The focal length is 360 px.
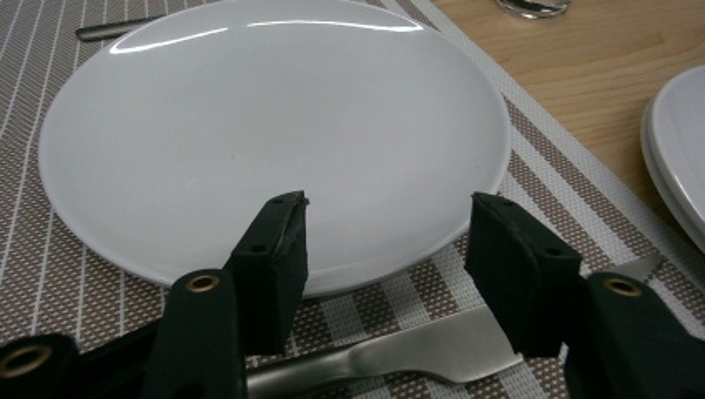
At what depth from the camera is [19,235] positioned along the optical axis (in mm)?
156

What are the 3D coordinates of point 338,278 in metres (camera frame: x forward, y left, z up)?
(0.130, 0.005, -0.028)

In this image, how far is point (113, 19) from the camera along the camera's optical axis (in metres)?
0.268

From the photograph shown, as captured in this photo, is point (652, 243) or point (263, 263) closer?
point (263, 263)

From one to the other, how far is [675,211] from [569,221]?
0.130 feet

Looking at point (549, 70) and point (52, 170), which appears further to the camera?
point (549, 70)

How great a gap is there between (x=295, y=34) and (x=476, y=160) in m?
0.163

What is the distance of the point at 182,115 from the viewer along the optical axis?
7.79 inches

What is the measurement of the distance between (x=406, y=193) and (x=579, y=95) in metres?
0.161

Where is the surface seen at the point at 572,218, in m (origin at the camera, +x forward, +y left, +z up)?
(0.173, -0.105, -0.009)

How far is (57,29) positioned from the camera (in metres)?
0.254

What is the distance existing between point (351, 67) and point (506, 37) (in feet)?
0.486

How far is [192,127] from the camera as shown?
0.638ft

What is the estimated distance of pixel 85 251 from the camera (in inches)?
5.98

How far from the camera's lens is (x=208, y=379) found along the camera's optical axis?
1.84 inches

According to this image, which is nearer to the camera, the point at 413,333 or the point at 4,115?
the point at 413,333

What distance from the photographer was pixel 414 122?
21.1 centimetres
